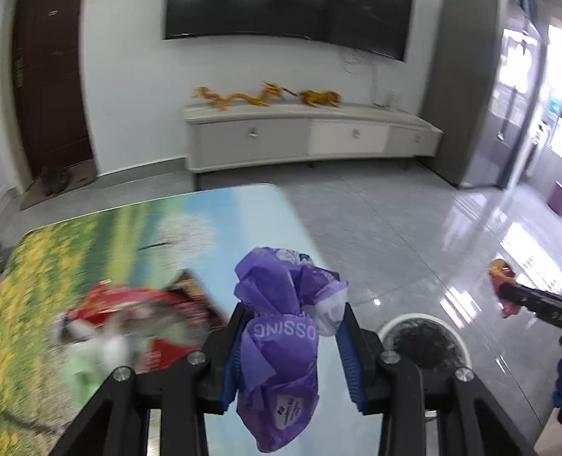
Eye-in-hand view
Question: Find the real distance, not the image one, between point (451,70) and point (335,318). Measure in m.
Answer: 2.235

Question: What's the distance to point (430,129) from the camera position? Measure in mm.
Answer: 1600

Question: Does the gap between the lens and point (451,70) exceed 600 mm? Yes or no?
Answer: Yes.

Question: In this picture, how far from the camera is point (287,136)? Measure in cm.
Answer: 131.0

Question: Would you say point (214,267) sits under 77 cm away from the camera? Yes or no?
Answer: Yes.

